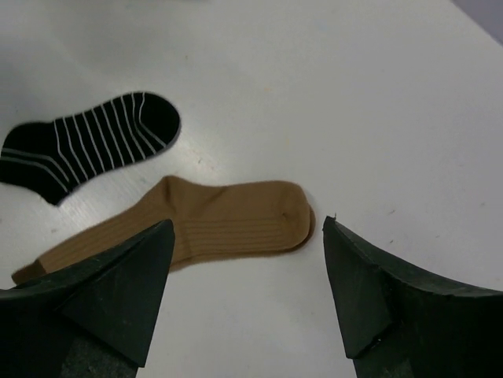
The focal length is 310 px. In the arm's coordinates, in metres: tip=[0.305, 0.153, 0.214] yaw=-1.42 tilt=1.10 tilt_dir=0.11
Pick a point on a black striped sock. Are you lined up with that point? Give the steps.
Black striped sock: at (49, 157)
Where the gripper would land if lowered straight down: (241, 243)
Error right in the image ≈ -0.218 m
Error up in the image ≈ 0.093 m
Image right, in the arm's axes = (cos(yaw), sin(yaw)) = (cos(-1.42), sin(-1.42)) = (0.150, -0.989)
Image up, in the arm's axes = (-sin(yaw), cos(yaw)) = (0.989, 0.150)
Move = error right × image right + error up × image up = -0.218 × (0.150, -0.989) + 0.093 × (0.989, 0.150) = (0.059, 0.230) m
Goal = tip + move = (0.305, 0.153) + (0.059, 0.230) = (0.364, 0.383) m
Length of the move = √(0.059² + 0.230²) = 0.237 m
Lined up (within 0.02 m)? 0.237 ≥ 0.02, so no
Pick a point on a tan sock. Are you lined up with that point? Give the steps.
Tan sock: at (264, 218)
Where the gripper would land if lowered straight down: (241, 243)
Error right in the image ≈ 0.024 m
Error up in the image ≈ 0.027 m
Image right, in the arm's axes = (cos(yaw), sin(yaw)) = (cos(-1.42), sin(-1.42)) = (0.150, -0.989)
Image up, in the arm's axes = (-sin(yaw), cos(yaw)) = (0.989, 0.150)
Move = error right × image right + error up × image up = 0.024 × (0.150, -0.989) + 0.027 × (0.989, 0.150) = (0.030, -0.020) m
Goal = tip + move = (0.305, 0.153) + (0.030, -0.020) = (0.335, 0.133) m
Length of the move = √(0.030² + (-0.020)²) = 0.036 m
Lined up (within 0.02 m)? 0.036 ≥ 0.02, so no
